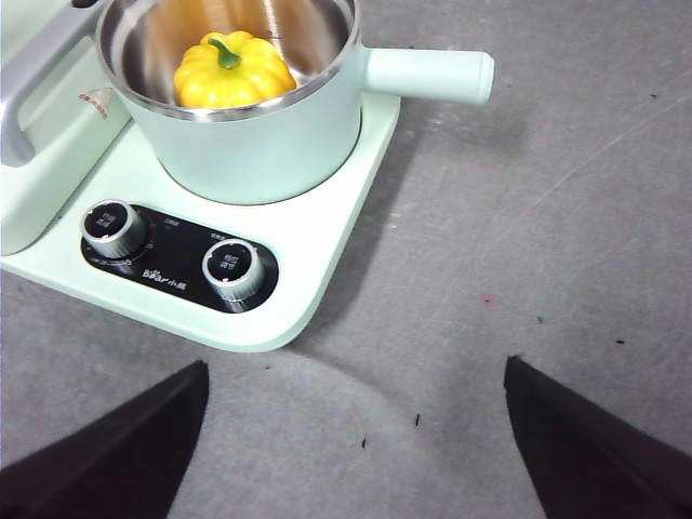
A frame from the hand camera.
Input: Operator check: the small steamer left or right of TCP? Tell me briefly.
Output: Left, I think.
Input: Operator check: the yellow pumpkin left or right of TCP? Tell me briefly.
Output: Left, I think.
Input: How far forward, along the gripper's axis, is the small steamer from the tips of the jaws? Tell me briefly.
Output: Something like 17.5 cm.
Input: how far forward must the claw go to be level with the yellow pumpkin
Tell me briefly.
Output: That'd be 24.0 cm.
